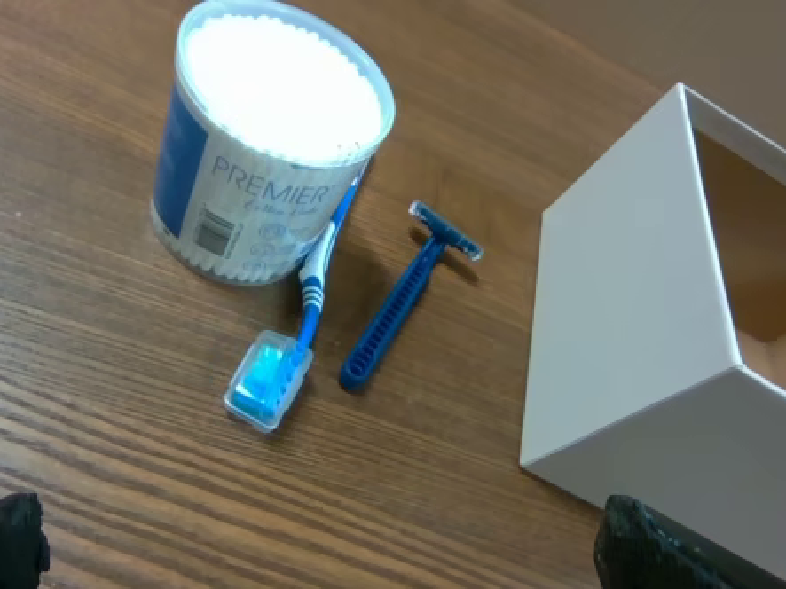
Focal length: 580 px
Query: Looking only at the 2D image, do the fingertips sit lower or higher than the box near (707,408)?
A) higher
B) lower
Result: B
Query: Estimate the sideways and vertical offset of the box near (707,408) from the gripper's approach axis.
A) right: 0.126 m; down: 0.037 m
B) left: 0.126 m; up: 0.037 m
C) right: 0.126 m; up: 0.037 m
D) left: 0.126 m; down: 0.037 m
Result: A
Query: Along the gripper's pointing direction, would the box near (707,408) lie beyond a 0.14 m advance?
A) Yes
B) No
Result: B
